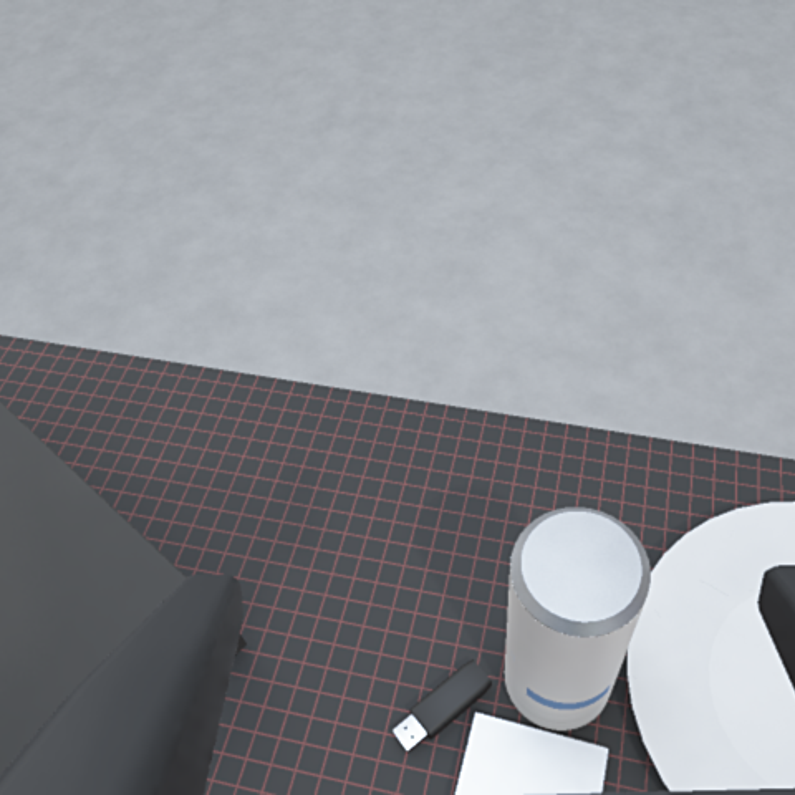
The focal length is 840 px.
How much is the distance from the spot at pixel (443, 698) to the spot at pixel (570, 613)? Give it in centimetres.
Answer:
13.5cm
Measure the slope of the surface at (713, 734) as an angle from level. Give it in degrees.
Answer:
22°
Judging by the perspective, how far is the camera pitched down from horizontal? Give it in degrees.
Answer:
53°
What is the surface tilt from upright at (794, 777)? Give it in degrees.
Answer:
90°
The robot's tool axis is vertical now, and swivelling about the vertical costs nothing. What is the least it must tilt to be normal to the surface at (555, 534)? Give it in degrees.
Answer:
0°
